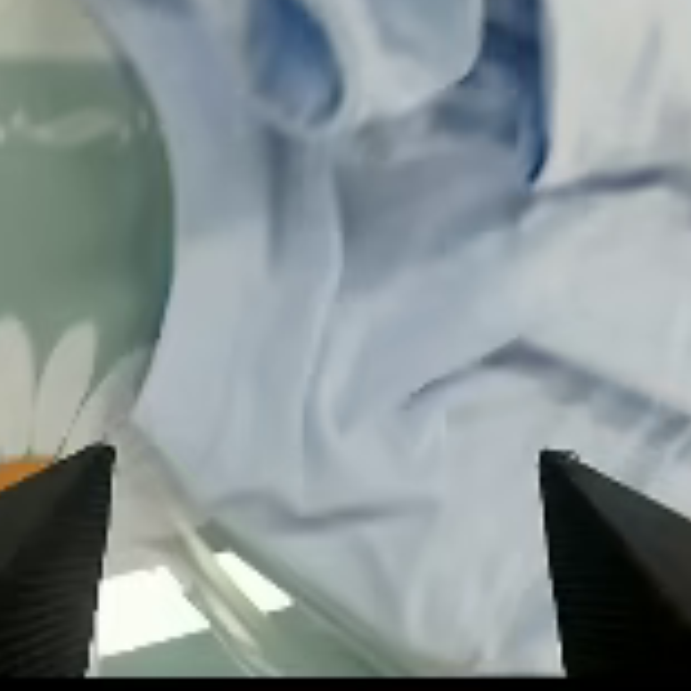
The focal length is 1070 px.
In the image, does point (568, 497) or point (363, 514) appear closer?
point (568, 497)

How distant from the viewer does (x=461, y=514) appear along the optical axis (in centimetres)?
39.6

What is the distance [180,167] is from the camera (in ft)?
0.993

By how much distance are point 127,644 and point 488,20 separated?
0.767 feet

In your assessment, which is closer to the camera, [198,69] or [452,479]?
[198,69]

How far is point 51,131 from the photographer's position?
0.914 ft

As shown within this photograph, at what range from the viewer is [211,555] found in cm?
33.5

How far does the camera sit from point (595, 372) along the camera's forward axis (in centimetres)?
43.5

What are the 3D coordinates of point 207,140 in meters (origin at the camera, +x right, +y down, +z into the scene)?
(-0.040, -0.059, 0.306)

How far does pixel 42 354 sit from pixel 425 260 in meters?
0.137

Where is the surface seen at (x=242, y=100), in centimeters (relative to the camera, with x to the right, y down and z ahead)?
(-3.0, -7.2, 31.1)

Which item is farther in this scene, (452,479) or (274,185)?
(452,479)

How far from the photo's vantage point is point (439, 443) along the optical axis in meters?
0.384

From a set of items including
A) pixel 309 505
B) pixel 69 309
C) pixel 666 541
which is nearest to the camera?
pixel 666 541

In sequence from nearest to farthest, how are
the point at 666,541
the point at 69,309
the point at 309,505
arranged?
the point at 666,541 → the point at 69,309 → the point at 309,505

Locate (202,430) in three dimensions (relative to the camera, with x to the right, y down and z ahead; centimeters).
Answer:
(-4.3, 2.6, 32.4)

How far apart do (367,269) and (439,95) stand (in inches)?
2.49

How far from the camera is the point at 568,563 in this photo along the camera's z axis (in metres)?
0.112

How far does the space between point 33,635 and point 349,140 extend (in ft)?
0.845

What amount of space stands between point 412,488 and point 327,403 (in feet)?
0.169

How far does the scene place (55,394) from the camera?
293mm

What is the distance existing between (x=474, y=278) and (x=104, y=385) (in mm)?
143

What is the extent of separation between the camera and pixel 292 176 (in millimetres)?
326
